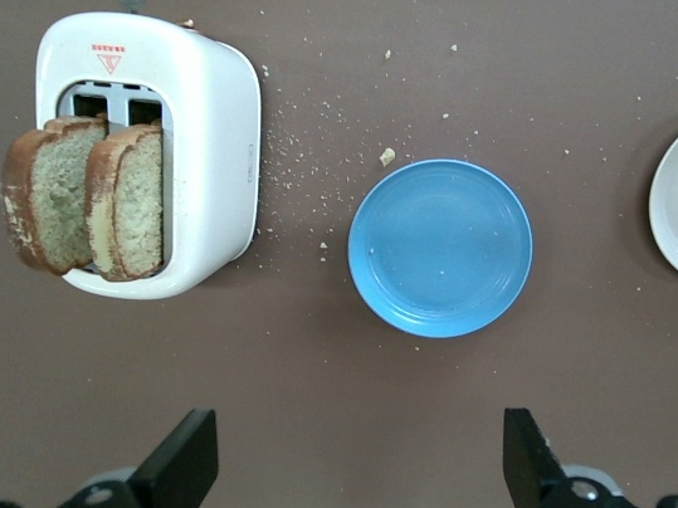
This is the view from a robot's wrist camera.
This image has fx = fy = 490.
In the wrist camera image, does the blue plate at [440, 247] need to be moved right or left to be at the white toaster?

left

Direction in the image for moving the blue plate at [440, 247] to the white toaster? Answer up or down.

up

